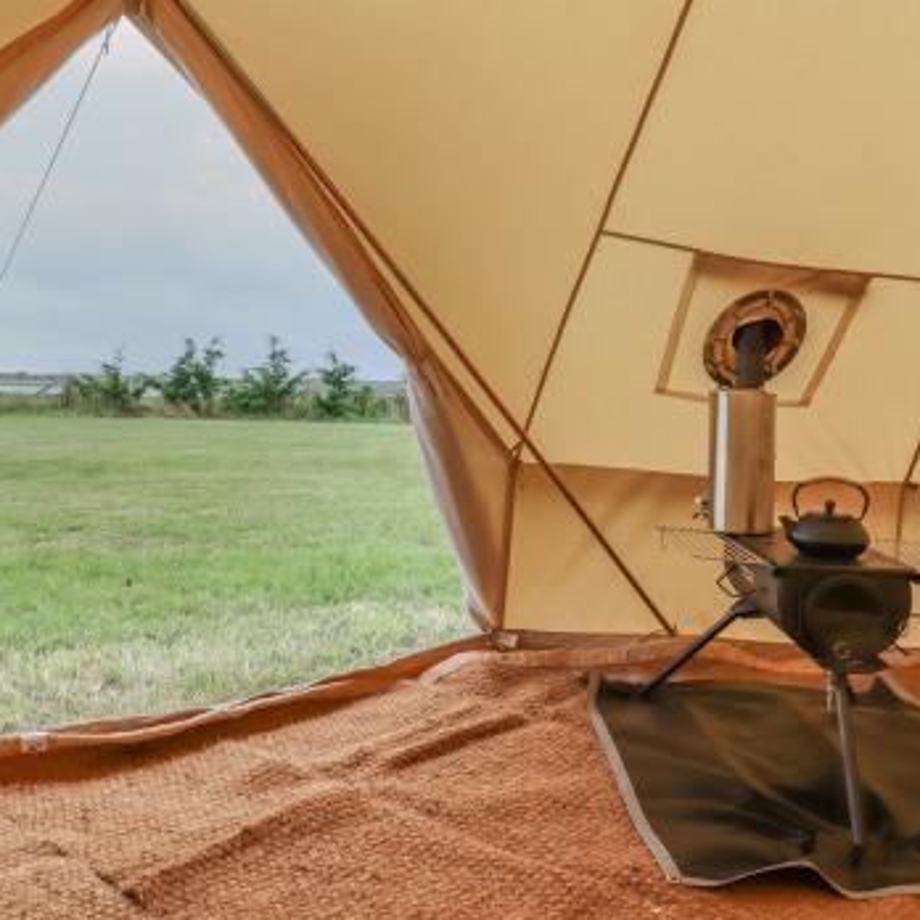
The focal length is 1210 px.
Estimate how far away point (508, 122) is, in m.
2.289
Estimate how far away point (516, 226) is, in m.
2.406
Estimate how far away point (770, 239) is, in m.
2.439
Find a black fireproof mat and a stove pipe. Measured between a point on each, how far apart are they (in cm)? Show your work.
Black fireproof mat: pixel (797, 805), depth ≈ 181.2 cm
Stove pipe: pixel (744, 440), depth ≈ 197.7 cm
Offset across the image ≈ 54.4 cm
Depth offset = 197.7 - 181.2 = 16.5 cm
Straight-line distance = sqrt(offset across the image^2 + depth offset^2) = sqrt(54.4^2 + 16.5^2) = 56.8 cm
